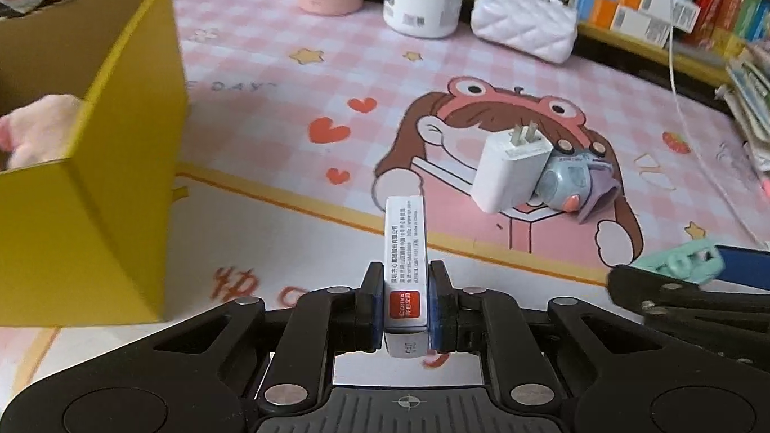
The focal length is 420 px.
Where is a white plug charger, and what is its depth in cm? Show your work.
Location: (514, 170)
Edges: (490, 213), (527, 125)
Size in pixels = √((527 - 490)² + (213 - 125)²) = 95 px
True size ≈ 6.6 cm
Distance = focal length × true size / size in pixels = 420 × 6.6 / 95 = 29.2 cm
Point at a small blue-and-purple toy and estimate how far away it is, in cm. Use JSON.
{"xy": [576, 184], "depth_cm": 27.4}
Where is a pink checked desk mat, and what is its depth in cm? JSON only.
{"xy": [308, 97], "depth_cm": 36.0}
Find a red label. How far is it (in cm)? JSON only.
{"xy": [406, 305], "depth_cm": 12.6}
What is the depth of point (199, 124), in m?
0.316
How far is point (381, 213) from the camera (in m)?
0.275
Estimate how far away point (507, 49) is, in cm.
49.3
